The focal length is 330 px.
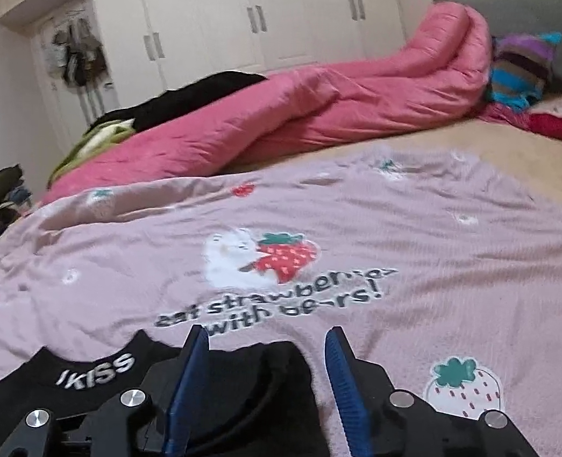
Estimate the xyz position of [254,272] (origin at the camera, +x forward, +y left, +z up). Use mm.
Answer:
(387, 31, -51)

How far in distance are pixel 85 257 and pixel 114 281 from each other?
0.118m

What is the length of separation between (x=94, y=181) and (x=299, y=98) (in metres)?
0.580

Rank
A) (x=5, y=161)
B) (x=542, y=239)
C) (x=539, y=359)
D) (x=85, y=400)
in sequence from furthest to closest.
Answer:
1. (x=5, y=161)
2. (x=542, y=239)
3. (x=85, y=400)
4. (x=539, y=359)

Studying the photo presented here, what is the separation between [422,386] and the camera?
20.9cm

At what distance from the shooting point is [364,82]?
943mm

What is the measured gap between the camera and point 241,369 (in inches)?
9.48

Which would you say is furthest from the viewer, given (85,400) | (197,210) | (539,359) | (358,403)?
(197,210)

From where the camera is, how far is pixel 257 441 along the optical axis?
18.3 cm

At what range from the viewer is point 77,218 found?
58.0 cm

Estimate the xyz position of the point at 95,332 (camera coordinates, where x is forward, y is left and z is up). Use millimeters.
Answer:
(330, 218, -119)

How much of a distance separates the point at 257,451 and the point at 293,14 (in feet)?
8.860

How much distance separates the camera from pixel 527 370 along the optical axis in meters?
0.186

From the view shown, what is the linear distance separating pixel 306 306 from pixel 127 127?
1.003 meters

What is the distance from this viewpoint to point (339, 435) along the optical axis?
0.626 feet

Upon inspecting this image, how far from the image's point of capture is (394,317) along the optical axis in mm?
272

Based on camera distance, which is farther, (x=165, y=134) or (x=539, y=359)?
(x=165, y=134)

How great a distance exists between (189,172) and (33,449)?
2.319ft

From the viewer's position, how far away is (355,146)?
0.820 meters

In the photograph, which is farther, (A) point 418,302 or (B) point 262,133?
(B) point 262,133

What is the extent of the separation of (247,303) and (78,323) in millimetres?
222

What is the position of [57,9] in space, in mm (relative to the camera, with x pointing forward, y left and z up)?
(2143, 2138, 2229)

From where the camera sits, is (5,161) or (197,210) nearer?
(197,210)
